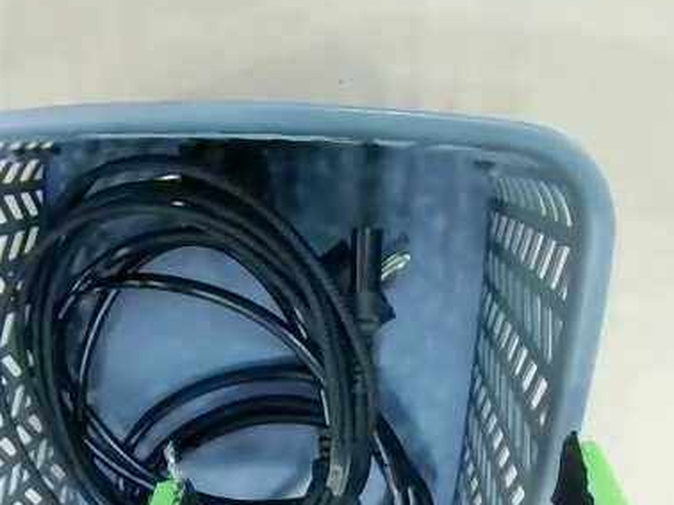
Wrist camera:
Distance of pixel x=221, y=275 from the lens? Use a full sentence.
In camera coordinates, pixel x=221, y=275 has a depth of 28.3cm.
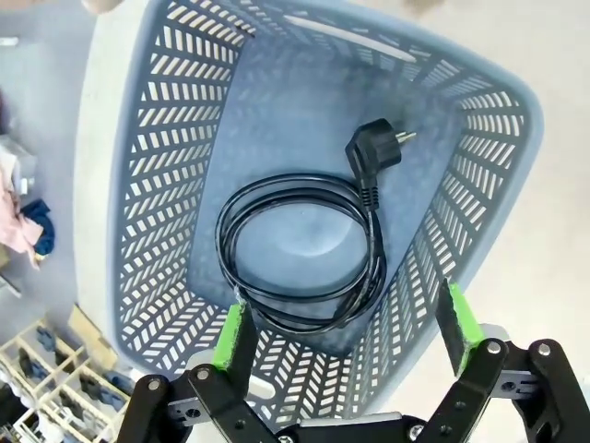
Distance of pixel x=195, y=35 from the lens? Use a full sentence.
In camera coordinates, pixel x=195, y=35 has a depth of 20.1cm.
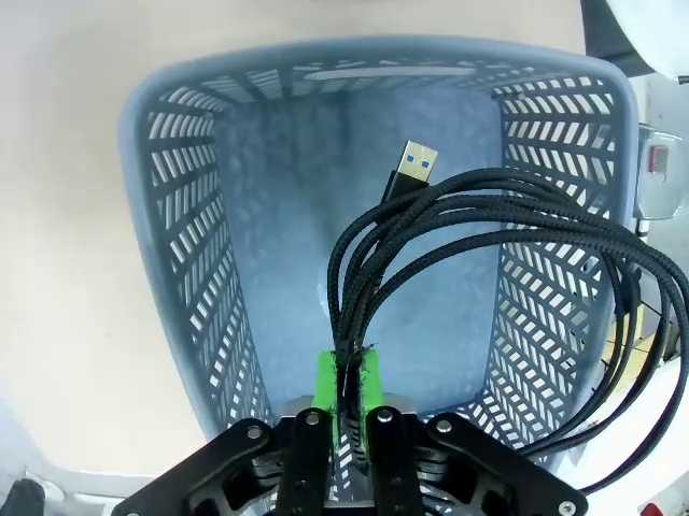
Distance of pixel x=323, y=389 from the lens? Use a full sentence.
In camera coordinates, pixel x=323, y=389 has a depth of 12.1cm.
